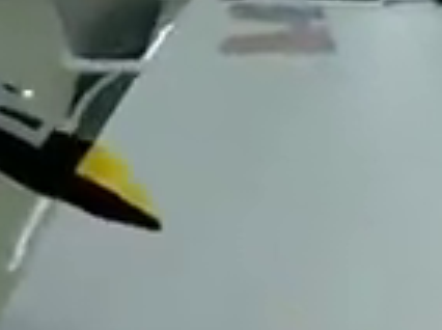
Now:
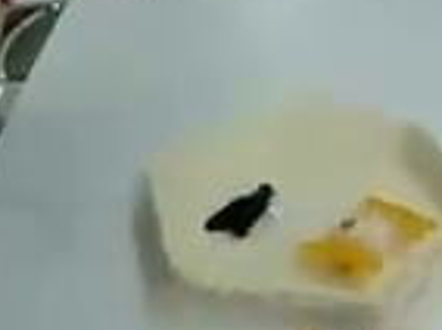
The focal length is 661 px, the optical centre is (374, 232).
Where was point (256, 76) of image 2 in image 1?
[327, 289]
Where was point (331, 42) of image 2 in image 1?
[435, 221]
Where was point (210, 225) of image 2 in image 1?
out of view
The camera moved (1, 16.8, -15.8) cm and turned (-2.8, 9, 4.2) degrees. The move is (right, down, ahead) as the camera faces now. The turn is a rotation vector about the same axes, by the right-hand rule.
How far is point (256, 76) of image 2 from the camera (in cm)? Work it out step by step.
Same point in image 1: (327, 289)
Lens distortion: too large to triangulate
Depth ~ 60.0 cm
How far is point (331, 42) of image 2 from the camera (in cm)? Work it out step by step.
Same point in image 1: (435, 221)
Lens distortion: too large to triangulate
Depth ~ 68.4 cm
